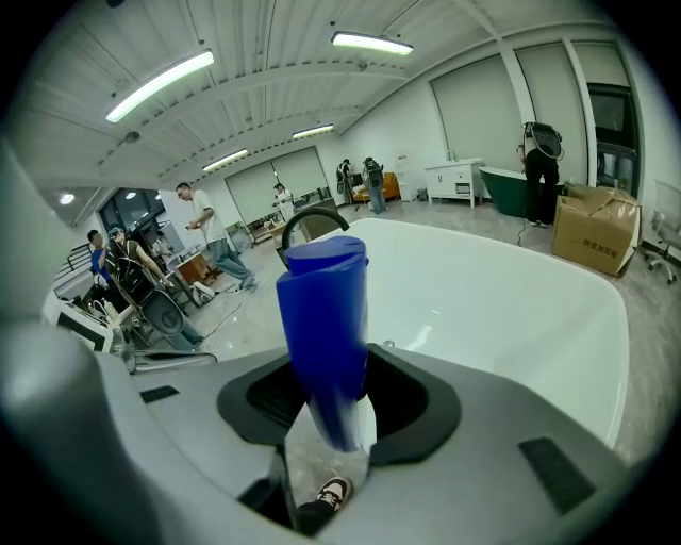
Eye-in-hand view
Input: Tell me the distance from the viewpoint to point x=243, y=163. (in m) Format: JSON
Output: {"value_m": 4.218}
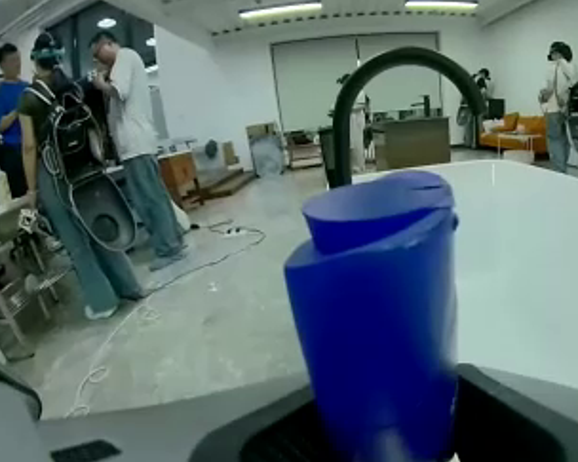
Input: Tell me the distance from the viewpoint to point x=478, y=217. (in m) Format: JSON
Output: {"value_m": 0.904}
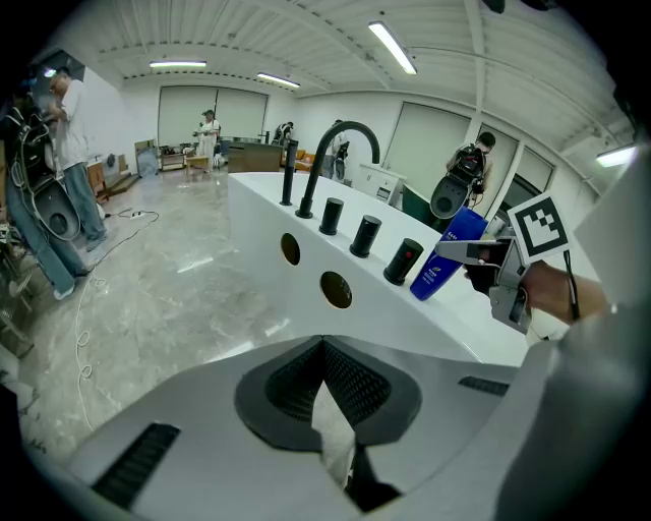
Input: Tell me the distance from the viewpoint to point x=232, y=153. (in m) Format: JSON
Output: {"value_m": 1.607}
